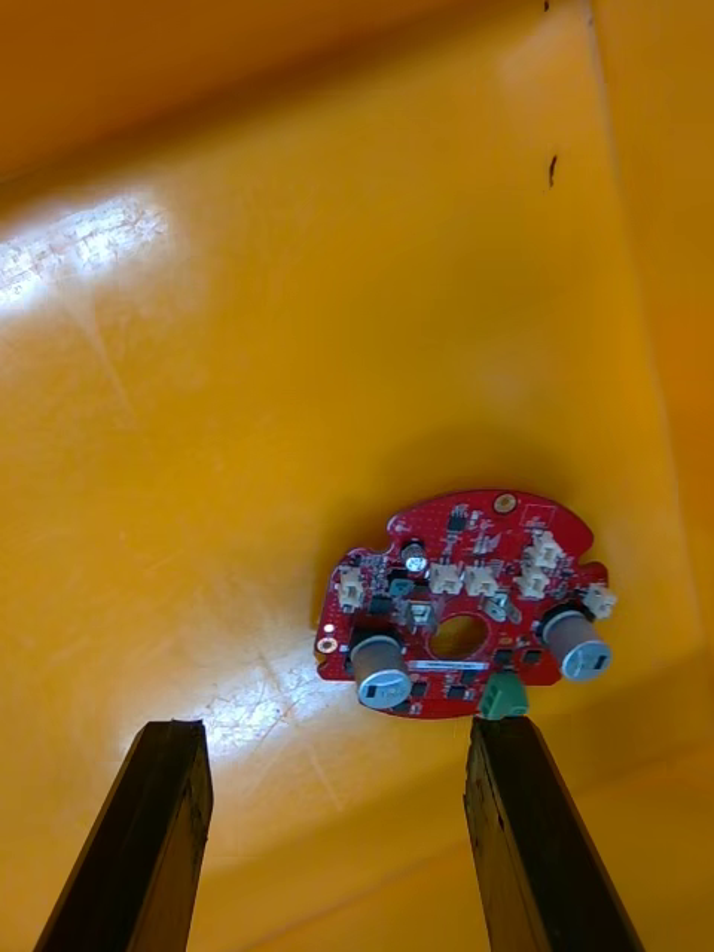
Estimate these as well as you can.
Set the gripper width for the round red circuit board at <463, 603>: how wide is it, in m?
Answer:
0.091 m
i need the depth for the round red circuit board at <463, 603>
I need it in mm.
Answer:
180 mm
